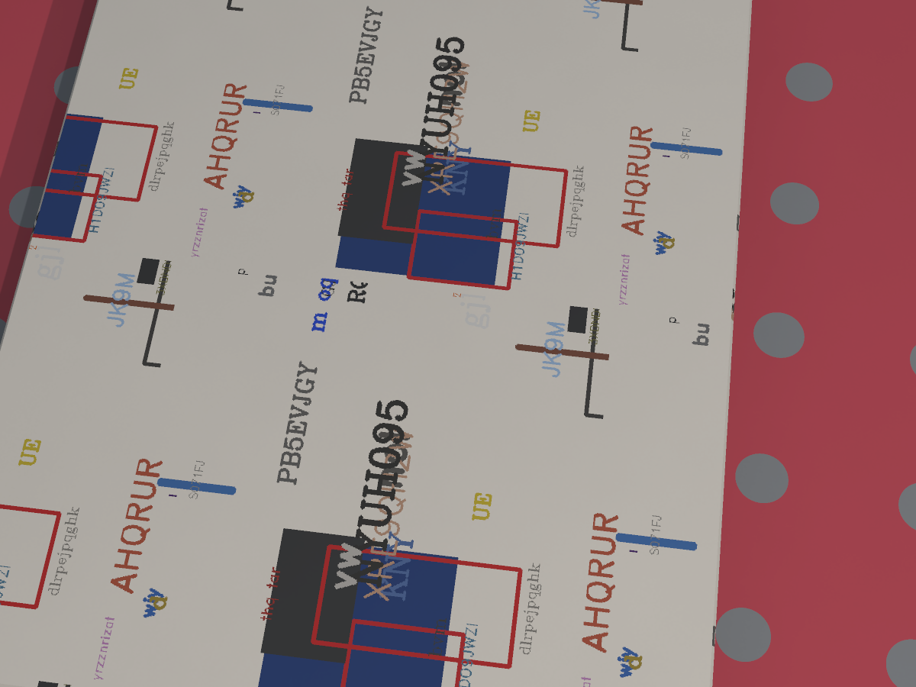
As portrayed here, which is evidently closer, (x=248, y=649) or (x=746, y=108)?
(x=248, y=649)

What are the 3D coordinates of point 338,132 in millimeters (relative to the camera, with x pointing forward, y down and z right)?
(478, -64, -36)

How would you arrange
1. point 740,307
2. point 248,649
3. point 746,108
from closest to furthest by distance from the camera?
1. point 248,649
2. point 740,307
3. point 746,108

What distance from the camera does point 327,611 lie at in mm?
413

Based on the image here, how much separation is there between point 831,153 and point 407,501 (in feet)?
0.702

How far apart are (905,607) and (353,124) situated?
8.72 inches

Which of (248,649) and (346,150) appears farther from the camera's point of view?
(346,150)

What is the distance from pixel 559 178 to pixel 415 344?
7.0 cm

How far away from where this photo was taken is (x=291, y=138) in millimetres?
477

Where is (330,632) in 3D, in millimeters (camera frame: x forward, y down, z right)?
(411, 75, -33)

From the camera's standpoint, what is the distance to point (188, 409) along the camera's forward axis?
1.439 ft

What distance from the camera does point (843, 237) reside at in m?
0.529

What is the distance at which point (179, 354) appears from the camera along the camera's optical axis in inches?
17.55

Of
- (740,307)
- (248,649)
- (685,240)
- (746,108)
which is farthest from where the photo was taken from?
(746,108)

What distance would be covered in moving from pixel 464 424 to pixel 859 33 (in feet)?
0.767

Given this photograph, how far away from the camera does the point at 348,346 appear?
44.7cm

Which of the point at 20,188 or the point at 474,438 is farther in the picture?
the point at 20,188

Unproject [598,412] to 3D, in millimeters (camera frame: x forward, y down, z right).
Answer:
(438, 19, 39)

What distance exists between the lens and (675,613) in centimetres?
41.3

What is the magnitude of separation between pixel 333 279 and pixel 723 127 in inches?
5.02

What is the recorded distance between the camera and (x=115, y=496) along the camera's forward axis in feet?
1.402

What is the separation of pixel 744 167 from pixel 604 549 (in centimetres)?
17.7

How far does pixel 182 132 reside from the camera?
1.569 feet
